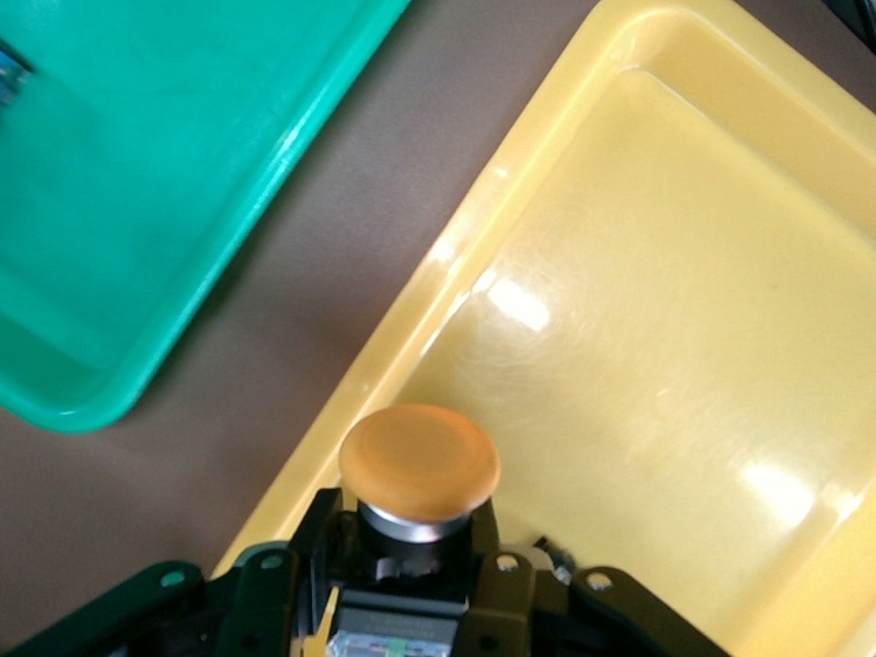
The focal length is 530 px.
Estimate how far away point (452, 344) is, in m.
0.236
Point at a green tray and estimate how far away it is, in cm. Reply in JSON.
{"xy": [162, 117], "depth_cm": 21.8}
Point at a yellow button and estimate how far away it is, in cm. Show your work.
Location: (418, 461)
Edges: (340, 464), (498, 464)
Size in pixels = 498 - 340 = 158 px
True size: about 4.1 cm
Depth = focal length * true size / size in pixels = 530 * 4.1 / 158 = 13.8 cm
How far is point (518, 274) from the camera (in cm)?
23.4
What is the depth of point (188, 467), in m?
0.236
